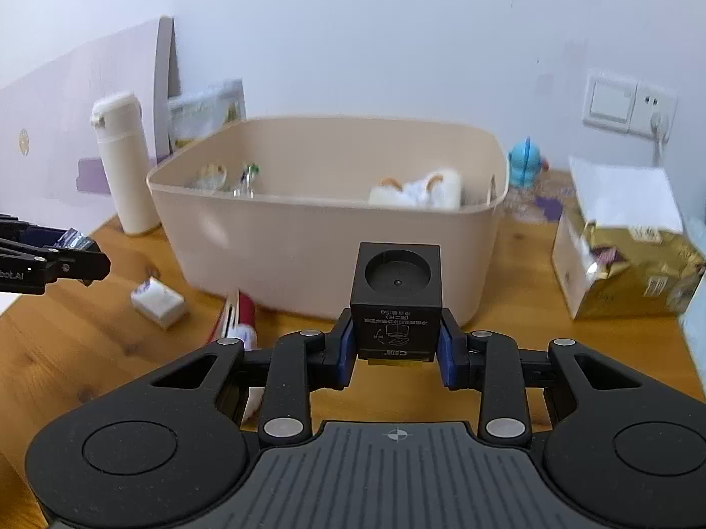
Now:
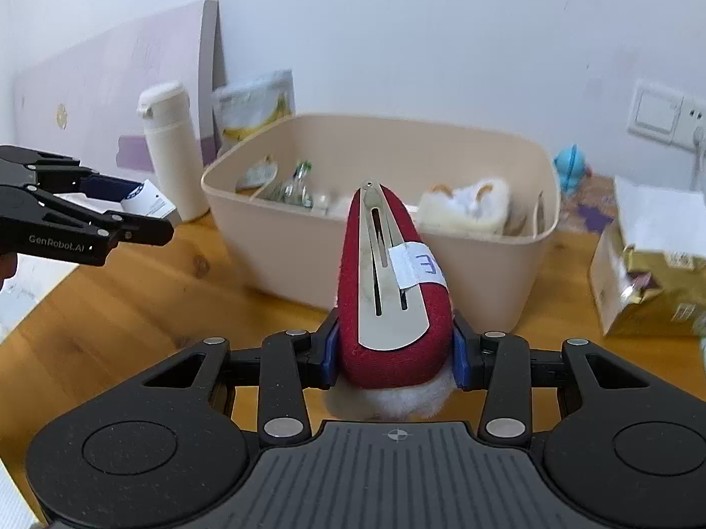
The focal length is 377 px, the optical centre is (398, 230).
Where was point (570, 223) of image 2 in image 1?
[528, 214]
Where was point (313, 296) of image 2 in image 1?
[261, 293]
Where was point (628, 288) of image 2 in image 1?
[593, 264]
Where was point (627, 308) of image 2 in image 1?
[594, 285]
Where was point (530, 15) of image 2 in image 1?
[477, 14]
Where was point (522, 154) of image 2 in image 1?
[473, 142]
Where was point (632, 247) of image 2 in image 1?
[593, 224]
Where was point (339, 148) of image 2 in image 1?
[288, 150]
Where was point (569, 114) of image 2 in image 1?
[522, 110]
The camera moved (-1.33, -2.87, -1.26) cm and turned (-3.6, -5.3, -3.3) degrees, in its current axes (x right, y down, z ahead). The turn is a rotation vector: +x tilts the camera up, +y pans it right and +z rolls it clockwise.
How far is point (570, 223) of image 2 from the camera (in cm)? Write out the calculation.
In image 1: (528, 214)
Lens distortion: too large to triangulate
Estimated depth ~ 45.2 cm
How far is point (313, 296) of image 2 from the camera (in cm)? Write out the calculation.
In image 1: (261, 293)
Lens distortion: too large to triangulate
Estimated depth ~ 30.9 cm
